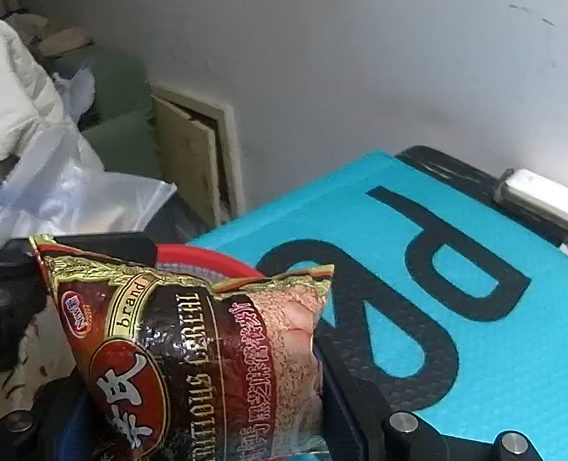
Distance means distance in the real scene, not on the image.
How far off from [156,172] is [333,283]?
35.03 inches

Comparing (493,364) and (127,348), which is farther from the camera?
(493,364)

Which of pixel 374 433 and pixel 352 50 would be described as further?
pixel 352 50

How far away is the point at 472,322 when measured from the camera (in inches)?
10.14

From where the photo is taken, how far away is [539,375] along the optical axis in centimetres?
21.9

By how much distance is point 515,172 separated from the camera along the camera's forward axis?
0.379 metres

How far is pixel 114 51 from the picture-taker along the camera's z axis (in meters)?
1.143

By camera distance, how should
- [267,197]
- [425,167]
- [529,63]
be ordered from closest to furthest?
[529,63] < [425,167] < [267,197]

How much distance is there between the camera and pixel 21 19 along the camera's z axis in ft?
5.093

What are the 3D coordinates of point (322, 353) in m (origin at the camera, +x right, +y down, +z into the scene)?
(0.010, 0.030, 0.095)

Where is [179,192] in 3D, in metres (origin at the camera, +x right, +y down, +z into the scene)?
(-0.300, -0.109, 1.116)

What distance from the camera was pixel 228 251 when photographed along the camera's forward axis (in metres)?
0.318

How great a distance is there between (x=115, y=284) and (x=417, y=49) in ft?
1.530

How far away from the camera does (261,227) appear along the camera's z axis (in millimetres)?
338

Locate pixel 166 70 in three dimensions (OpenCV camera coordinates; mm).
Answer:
(-290, -420, 942)

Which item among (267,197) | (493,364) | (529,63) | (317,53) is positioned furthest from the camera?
(267,197)

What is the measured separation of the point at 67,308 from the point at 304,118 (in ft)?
2.021

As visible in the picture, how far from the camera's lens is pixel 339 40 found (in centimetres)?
51.5

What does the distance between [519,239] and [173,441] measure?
0.344 meters

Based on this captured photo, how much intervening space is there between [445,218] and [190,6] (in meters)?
0.687

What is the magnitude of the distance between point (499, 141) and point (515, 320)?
0.236 meters

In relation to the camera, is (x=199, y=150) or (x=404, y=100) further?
(x=199, y=150)

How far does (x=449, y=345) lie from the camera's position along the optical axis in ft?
0.805
